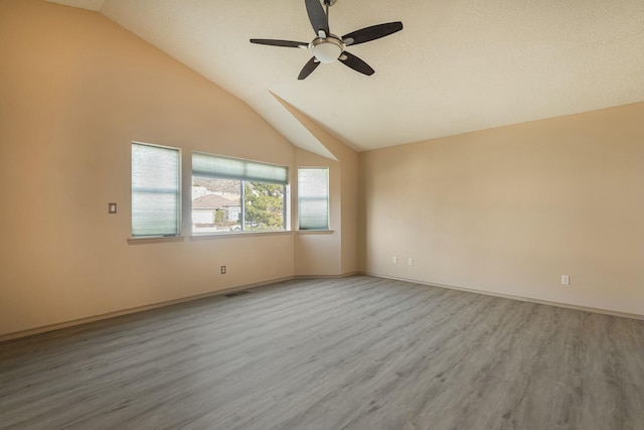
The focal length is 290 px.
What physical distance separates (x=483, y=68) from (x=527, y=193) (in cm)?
200

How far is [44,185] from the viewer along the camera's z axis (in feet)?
10.2

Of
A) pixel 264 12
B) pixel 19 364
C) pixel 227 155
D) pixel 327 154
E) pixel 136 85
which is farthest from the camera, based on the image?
pixel 327 154

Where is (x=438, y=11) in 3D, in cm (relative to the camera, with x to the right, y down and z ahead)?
(108, -190, 268)

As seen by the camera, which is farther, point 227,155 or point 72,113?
point 227,155

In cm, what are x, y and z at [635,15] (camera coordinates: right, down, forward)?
(266, -169, 244)

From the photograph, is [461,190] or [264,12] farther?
[461,190]

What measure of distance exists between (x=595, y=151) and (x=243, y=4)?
15.2 ft

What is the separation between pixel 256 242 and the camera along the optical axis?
5.07 meters

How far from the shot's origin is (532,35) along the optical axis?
2758 mm

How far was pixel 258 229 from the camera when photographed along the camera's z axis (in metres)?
5.23

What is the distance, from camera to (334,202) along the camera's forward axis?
5.73m

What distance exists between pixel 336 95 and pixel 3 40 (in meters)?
3.69

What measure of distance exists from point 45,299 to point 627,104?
718cm

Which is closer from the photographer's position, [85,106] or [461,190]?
[85,106]

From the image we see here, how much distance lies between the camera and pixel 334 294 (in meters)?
4.54

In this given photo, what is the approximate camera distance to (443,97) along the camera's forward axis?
155 inches

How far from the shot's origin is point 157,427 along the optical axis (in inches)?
66.4

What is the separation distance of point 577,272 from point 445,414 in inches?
132

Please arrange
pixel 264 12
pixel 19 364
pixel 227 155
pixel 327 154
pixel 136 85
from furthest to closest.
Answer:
pixel 327 154
pixel 227 155
pixel 136 85
pixel 264 12
pixel 19 364

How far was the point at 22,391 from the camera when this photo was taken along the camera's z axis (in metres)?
2.04

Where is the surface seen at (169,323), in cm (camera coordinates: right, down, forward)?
(-178, 127, 335)

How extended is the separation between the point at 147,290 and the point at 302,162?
337cm
